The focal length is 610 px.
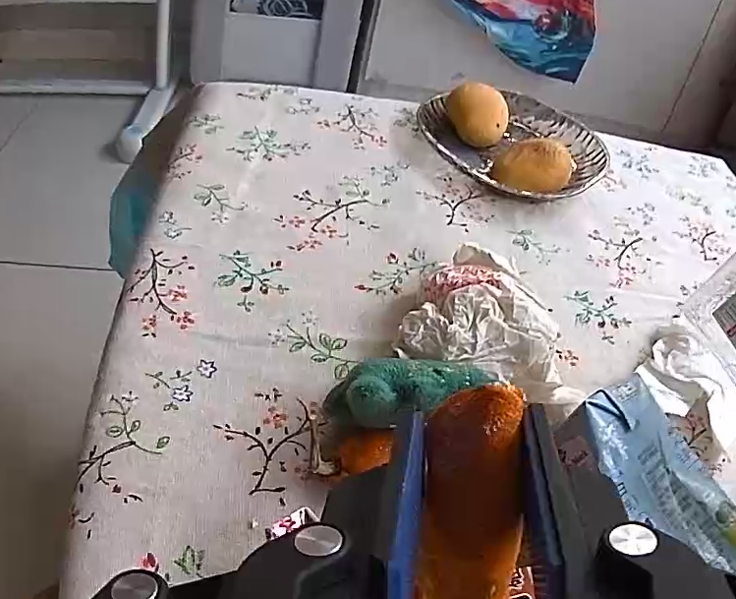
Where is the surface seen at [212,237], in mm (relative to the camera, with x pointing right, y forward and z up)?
(-88, 332, 34)

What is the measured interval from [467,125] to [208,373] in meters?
0.276

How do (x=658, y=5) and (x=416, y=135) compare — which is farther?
(x=658, y=5)

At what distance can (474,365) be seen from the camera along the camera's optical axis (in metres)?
0.267

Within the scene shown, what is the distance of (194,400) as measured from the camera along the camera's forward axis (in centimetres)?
25.7

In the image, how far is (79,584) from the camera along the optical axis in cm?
18.7

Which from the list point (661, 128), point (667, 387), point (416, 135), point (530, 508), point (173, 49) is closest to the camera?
point (530, 508)

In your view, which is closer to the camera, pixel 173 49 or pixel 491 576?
pixel 491 576

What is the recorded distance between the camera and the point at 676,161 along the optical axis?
0.503 m

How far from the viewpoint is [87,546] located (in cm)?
19.8

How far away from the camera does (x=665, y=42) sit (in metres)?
1.225

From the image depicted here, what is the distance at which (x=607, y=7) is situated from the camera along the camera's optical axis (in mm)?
1163

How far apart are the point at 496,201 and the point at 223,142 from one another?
19.3 cm

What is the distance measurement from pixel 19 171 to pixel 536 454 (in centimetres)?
121.3

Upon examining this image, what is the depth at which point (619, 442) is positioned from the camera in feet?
0.659

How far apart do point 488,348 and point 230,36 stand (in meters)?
1.118

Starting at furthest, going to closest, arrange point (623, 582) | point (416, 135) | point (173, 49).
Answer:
1. point (173, 49)
2. point (416, 135)
3. point (623, 582)

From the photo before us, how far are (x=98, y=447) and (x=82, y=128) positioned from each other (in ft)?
3.733

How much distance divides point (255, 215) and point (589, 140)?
28.4 cm

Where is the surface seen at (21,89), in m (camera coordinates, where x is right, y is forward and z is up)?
(-0.852, 1.221, 0.477)

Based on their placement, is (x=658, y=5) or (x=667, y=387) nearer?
(x=667, y=387)

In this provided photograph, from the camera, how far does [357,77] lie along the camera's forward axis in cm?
128.5

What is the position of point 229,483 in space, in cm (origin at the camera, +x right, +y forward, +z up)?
(-5.7, 23.2, -7.3)
